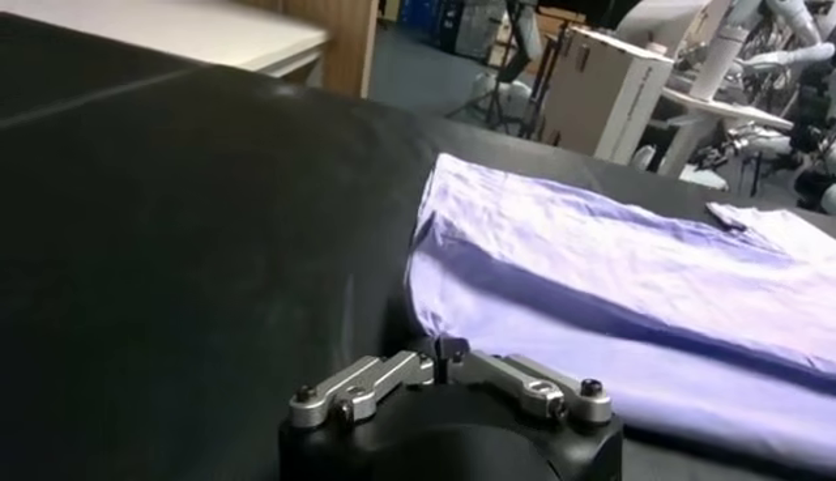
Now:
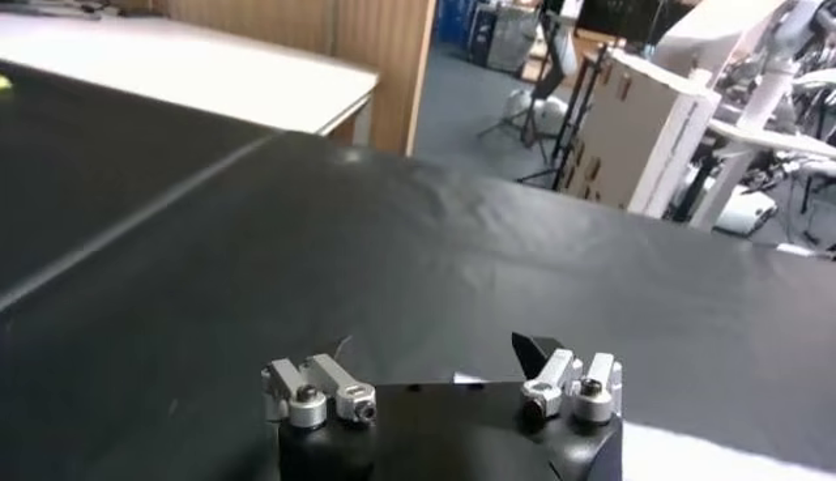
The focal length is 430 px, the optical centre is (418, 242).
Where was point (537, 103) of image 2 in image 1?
[502, 86]
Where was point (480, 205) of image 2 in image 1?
[418, 139]
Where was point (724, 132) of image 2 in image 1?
[677, 98]
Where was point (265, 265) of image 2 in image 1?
[162, 175]
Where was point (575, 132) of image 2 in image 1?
[537, 110]
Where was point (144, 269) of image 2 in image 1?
[5, 171]
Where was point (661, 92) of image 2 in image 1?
[618, 57]
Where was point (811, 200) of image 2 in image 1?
[761, 183]
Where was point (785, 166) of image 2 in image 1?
[736, 143]
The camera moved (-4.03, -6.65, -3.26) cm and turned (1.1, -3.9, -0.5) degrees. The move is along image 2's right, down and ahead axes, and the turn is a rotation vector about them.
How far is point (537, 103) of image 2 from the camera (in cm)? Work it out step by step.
In image 1: (502, 86)
Lens distortion: small
Without the rotation = (502, 86) rotated by (-1.1, 3.9, 0.5) degrees = (534, 94)
Disparity in y = 94 - 103 = -9 px, too small to triangulate
Depth by eye: about 356.5 cm
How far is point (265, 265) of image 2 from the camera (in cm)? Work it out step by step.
In image 1: (162, 175)
Lens distortion: small
Without the rotation = (162, 175) rotated by (-1.1, 3.9, 0.5) degrees = (201, 184)
Disparity in y = 184 - 265 = -81 px
Pixels from centre = 184 - 242 = -58 px
Depth = (focal length * move down - pixels from centre * move ahead) / disparity = (430 * (-6.65) - (-58) * (-3.26)) / (-81) = (-2859.5 - 189.08) / (-81) = -3048.58 / (-81) = 37.6 cm
